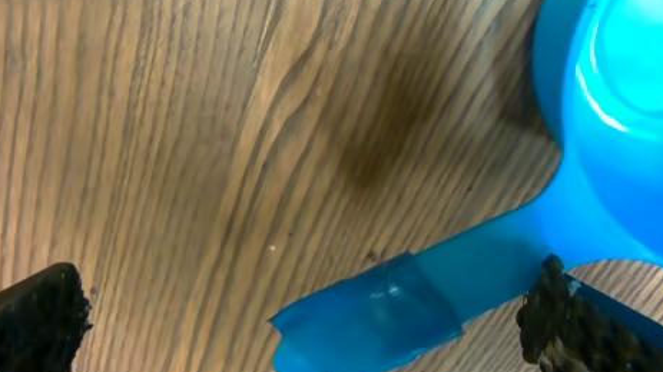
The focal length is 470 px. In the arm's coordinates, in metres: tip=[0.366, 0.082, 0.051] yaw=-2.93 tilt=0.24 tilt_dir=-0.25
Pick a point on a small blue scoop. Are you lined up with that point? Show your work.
Small blue scoop: at (650, 67)
Where the gripper would land: (350, 171)
Gap right in the picture: about 0.079 m
Gap up in the picture: about 0.038 m
Picture right, in the arm's axes = (cos(yaw), sin(yaw)) = (cos(-2.93), sin(-2.93)) = (-0.978, -0.210)
Picture up, in the arm's axes = (-sin(yaw), cos(yaw)) = (0.210, -0.978)
Move = gap right * picture right + gap up * picture up = 0.079 * (-0.978, -0.210) + 0.038 * (0.210, -0.978) = (-0.069, -0.054) m
Target = tip + move = (0.366, 0.082) + (-0.069, -0.054) = (0.297, 0.028) m
Length of the move = sqrt((-0.069)^2 + (-0.054)^2) = 0.088 m
Lined up (within 0.02 m)? 0.088 >= 0.02, so no
